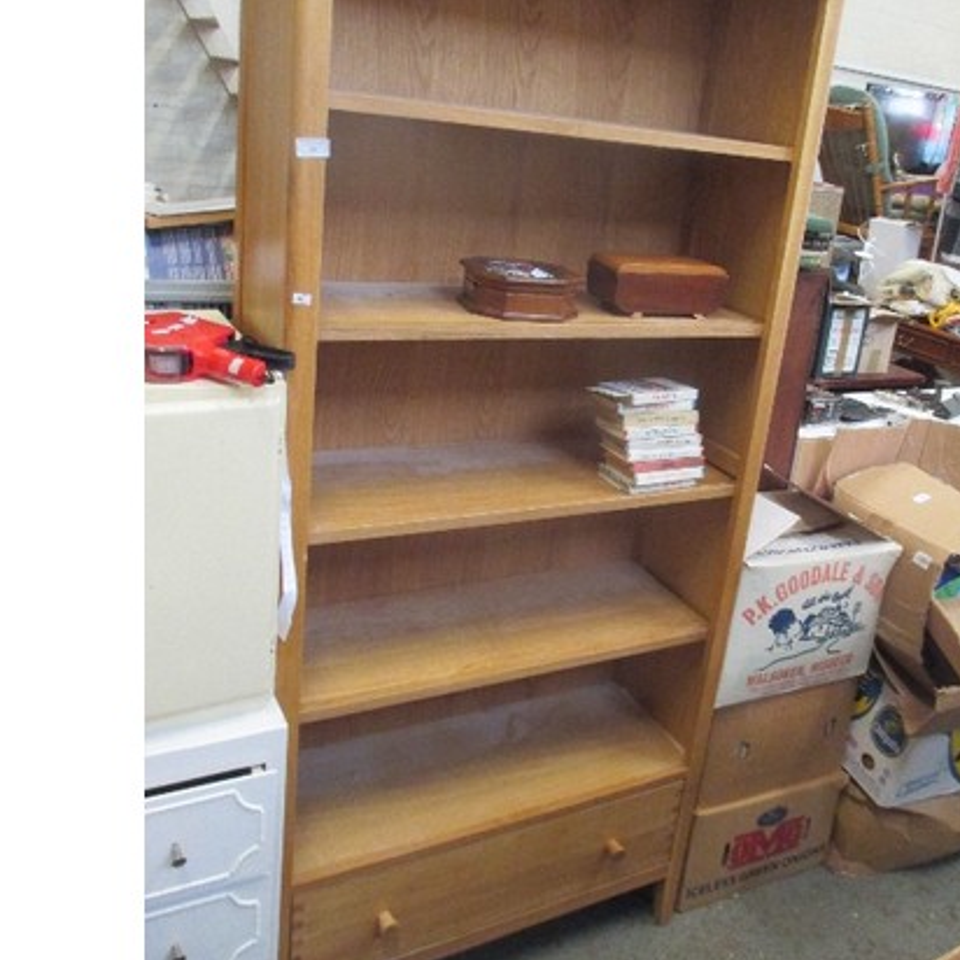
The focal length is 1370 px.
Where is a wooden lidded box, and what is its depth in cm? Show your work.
Location: (655, 283)
Edge pixels: (588, 278), (725, 290)
Size in the image = √((725 - 588)² + (290 - 278)²) = 138 px
Actual size ≈ 24.7 cm
Depth = focal length × actual size / size in the image = 1370 × 24.7 / 138 = 245.2 cm
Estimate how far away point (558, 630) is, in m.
2.645
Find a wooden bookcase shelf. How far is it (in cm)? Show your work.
Location: (551, 124)
Edge pixels: (332, 101), (788, 152)
Size in the image = √((788 - 332)² + (152 - 101)²) = 459 px
Actual size ≈ 73.3 cm
Depth = focal length × actual size / size in the image = 1370 × 73.3 / 459 = 218.8 cm
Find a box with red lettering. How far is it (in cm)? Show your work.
Location: (802, 600)
Edge pixels: (765, 695), (835, 511)
Size in the image = √((835 - 765)² + (695 - 511)²) = 197 px
Actual size ≈ 39.7 cm
Depth = focal length × actual size / size in the image = 1370 × 39.7 / 197 = 276.1 cm
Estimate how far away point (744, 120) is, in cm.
255.5
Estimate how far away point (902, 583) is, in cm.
283.3
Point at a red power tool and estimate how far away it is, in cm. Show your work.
Location: (206, 350)
Edge pixels: (145, 341), (290, 366)
Size in the image = √((290 - 145)² + (366 - 341)²) = 147 px
Actual size ≈ 21.9 cm
Depth = focal length × actual size / size in the image = 1370 × 21.9 / 147 = 204.1 cm
